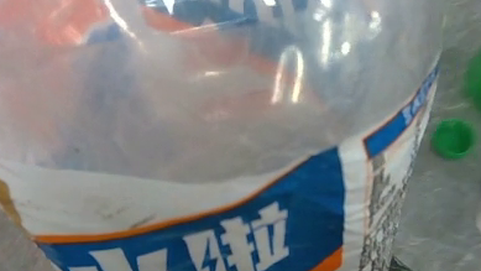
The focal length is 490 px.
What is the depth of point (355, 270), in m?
0.073
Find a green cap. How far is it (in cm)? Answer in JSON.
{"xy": [451, 140], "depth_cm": 36.2}
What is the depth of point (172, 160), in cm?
5.6
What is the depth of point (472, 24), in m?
0.415
